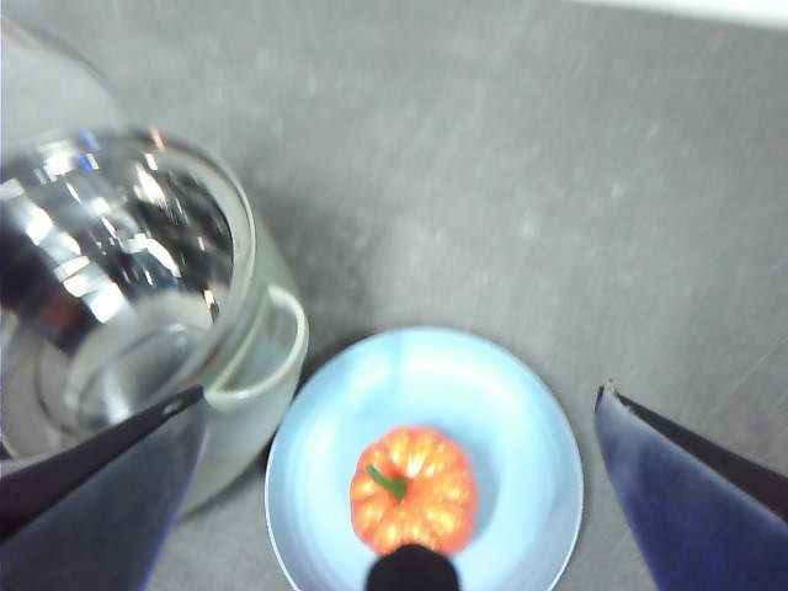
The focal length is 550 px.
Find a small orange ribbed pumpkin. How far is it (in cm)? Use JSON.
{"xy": [413, 491], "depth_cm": 31.6}
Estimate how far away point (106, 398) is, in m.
0.413
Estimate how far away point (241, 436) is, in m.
0.336
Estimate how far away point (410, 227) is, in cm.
48.9
